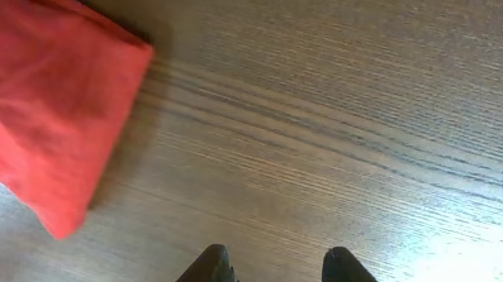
[INFO] gripper approach offset of the cloth located at (9, 62): 18.5 cm.
[INFO] the cloth located at (9, 62) lateral position vs fingertips: Left 17.6 cm.
